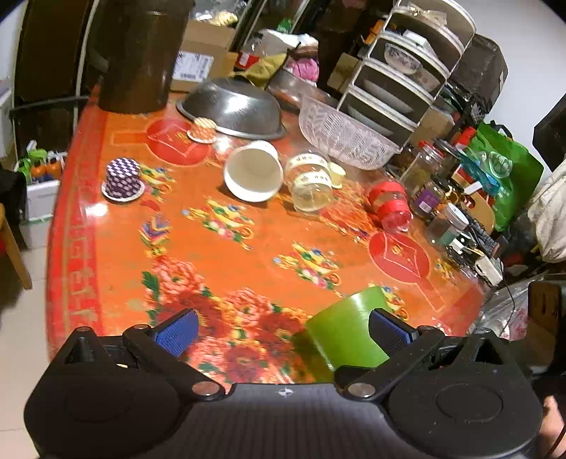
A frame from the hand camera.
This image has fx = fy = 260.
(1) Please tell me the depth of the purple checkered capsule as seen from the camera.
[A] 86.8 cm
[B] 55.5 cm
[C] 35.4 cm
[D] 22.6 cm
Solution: [D] 22.6 cm
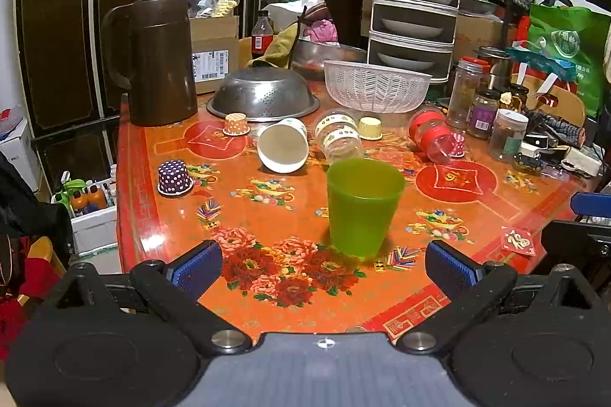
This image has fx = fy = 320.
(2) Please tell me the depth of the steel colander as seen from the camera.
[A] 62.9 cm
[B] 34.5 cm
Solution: [A] 62.9 cm
